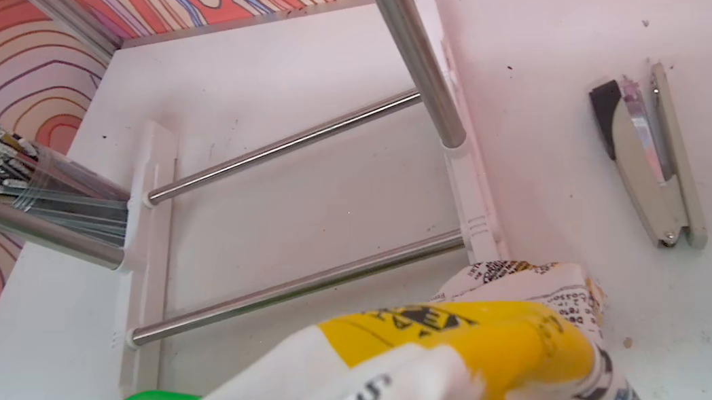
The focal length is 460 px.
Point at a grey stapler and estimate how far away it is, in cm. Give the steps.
Pixel: (645, 142)
Edges: (625, 78), (670, 246)
Span in the image = √((670 − 625)² + (246 − 78)²) = 174 px
True span ≈ 14.6 cm
Depth = focal length × true span / span in the image = 460 × 14.6 / 174 = 38.6 cm
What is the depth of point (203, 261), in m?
0.536
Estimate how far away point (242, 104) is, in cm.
63.6
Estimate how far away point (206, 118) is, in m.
0.652
